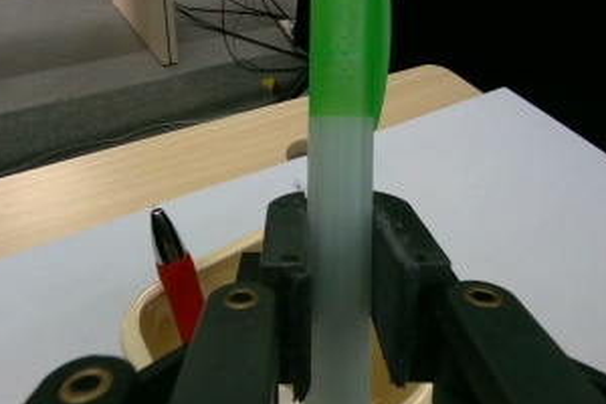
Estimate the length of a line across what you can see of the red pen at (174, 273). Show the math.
Physical size ~ 1.1 cm
Edges: (159, 279), (194, 267)
Size in pixels = sqrt((194 - 159)**2 + (279 - 267)**2) = 37 px
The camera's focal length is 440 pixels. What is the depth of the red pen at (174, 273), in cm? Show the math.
Distance from the camera = focal length * physical size / size in pixels = 440 * 1.1 / 37 = 13.1 cm
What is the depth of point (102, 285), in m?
0.267
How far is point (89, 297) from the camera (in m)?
0.261
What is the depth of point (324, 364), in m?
0.089
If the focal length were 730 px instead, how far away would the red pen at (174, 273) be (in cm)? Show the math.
Distance from the camera = focal length * physical size / size in pixels = 730 * 1.1 / 37 = 21.7 cm
